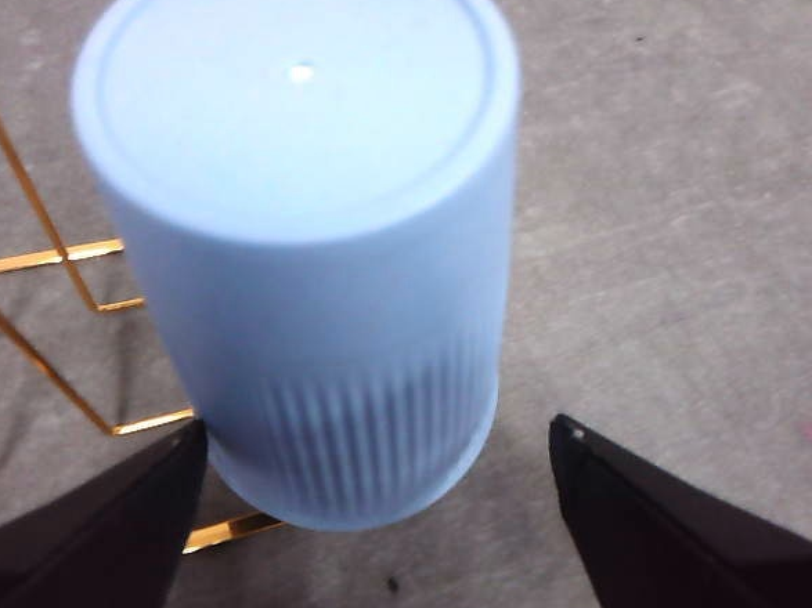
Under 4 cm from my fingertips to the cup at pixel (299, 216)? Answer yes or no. no
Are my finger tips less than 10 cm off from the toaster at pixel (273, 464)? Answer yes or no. The camera can't see the toaster from here.
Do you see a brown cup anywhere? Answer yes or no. no
